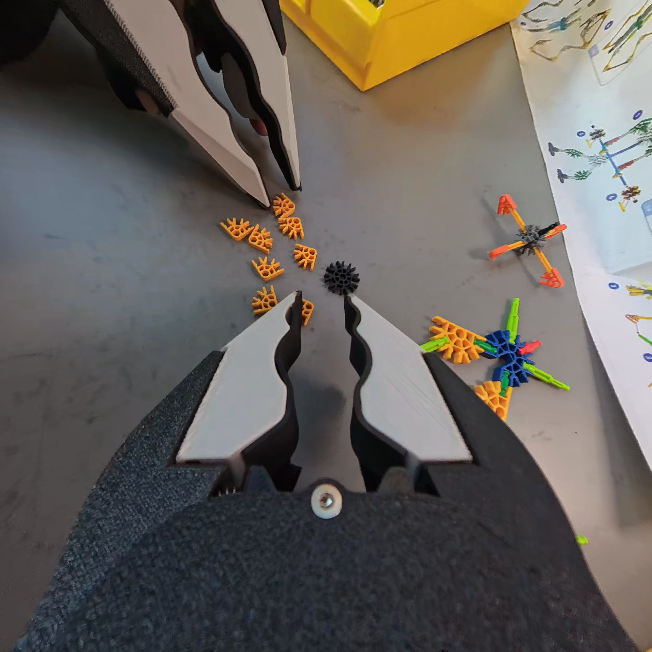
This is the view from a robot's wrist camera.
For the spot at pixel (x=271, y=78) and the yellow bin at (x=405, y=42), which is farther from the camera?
the yellow bin at (x=405, y=42)

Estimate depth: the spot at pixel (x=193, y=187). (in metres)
0.175 m

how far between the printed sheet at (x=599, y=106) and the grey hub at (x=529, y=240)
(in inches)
7.8 in

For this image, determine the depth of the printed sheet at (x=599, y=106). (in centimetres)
26.4 cm

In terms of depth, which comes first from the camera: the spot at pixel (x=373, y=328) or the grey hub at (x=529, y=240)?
the spot at pixel (x=373, y=328)

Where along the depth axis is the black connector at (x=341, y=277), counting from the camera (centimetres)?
17.8 cm

